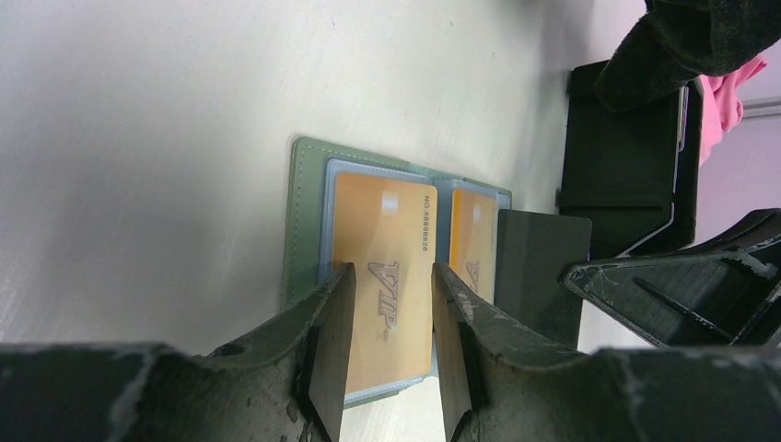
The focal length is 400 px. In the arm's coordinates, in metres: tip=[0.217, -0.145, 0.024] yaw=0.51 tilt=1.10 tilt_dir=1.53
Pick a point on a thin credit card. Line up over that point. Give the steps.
Thin credit card: at (386, 207)
Spot straight below the gripper: (367, 268)
Error right in the image ≈ 0.010 m
Error up in the image ≈ 0.024 m
Image right, in the arm's axes = (cos(yaw), sin(yaw)) = (cos(0.51), sin(0.51)) = (0.873, 0.488)
Image up, in the arm's axes = (-sin(yaw), cos(yaw)) = (-0.488, 0.873)
Move = error right * image right + error up * image up = 0.010 * (0.873, 0.488) + 0.024 * (-0.488, 0.873) = (-0.003, 0.026) m
New position = tip + move = (0.217, -0.145) + (-0.003, 0.026) = (0.214, -0.119) m
Distance to move = sqrt((-0.003)^2 + 0.026^2) = 0.026 m
Lined up before moving (within 0.02 m)? 0.026 >= 0.02, so no
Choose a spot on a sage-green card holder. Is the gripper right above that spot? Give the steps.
Sage-green card holder: at (313, 151)
Spot straight below the gripper: (367, 268)
Error right in the image ≈ -0.023 m
Error up in the image ≈ 0.045 m
Image right, in the arm's axes = (cos(yaw), sin(yaw)) = (cos(0.51), sin(0.51)) = (0.873, 0.488)
Image up, in the arm's axes = (-sin(yaw), cos(yaw)) = (-0.488, 0.873)
Move = error right * image right + error up * image up = -0.023 * (0.873, 0.488) + 0.045 * (-0.488, 0.873) = (-0.042, 0.028) m
New position = tip + move = (0.217, -0.145) + (-0.042, 0.028) = (0.175, -0.117) m
Distance to move = sqrt((-0.042)^2 + 0.028^2) = 0.050 m
Lined up (within 0.02 m)? 0.050 >= 0.02, so no
